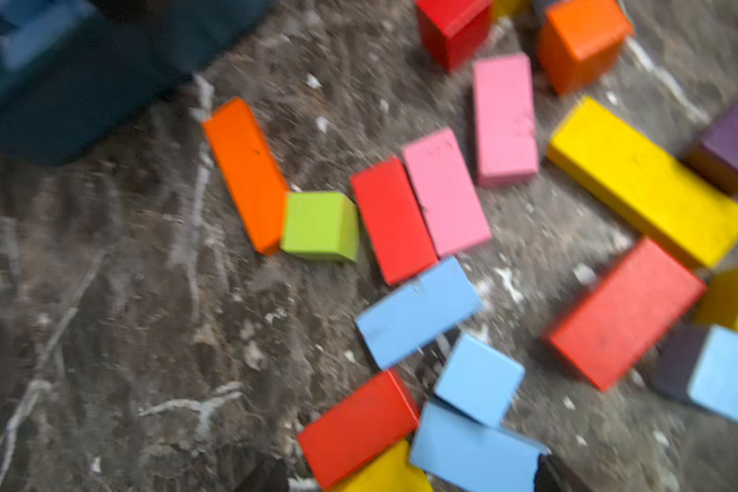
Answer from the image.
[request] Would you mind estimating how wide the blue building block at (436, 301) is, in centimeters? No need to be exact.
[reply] 3
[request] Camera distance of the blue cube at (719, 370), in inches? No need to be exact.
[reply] 5
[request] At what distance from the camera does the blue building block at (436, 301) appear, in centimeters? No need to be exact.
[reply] 18
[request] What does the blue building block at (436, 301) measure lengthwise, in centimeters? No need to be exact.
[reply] 6
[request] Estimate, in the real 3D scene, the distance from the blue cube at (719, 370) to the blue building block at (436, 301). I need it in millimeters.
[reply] 117
